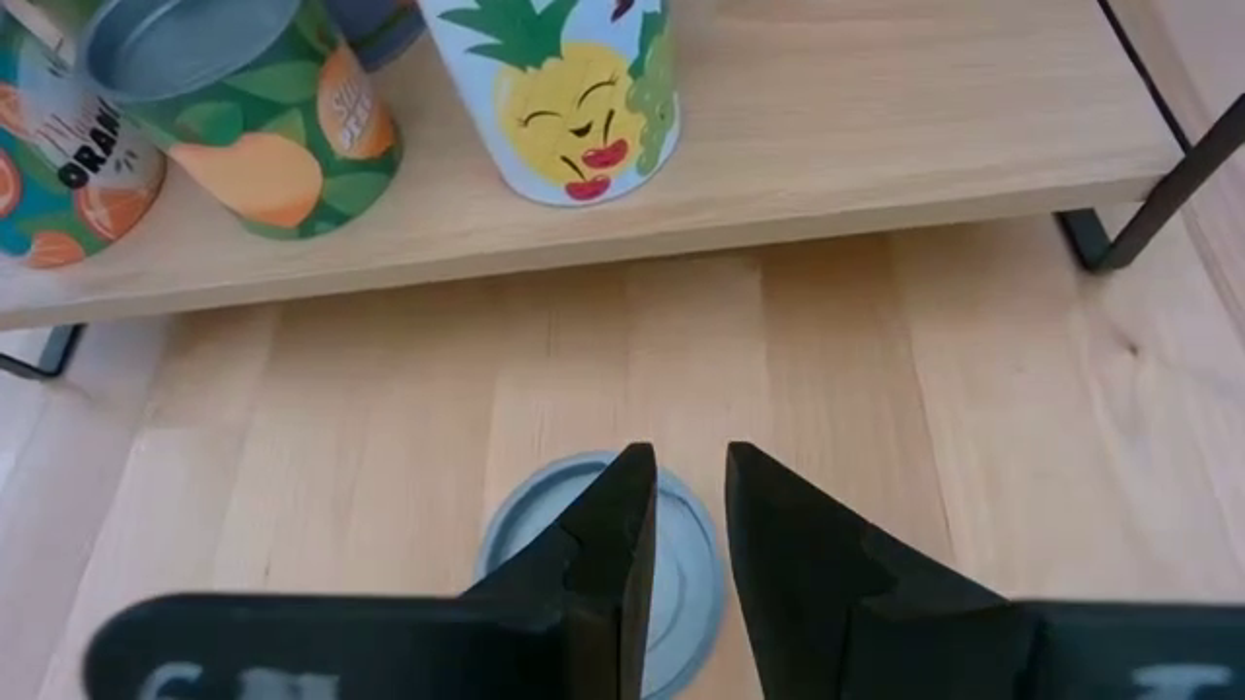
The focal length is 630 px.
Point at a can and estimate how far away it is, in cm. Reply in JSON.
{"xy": [559, 65], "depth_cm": 14.9}
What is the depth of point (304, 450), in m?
0.226
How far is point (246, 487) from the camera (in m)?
0.223
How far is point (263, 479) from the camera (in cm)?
22.4
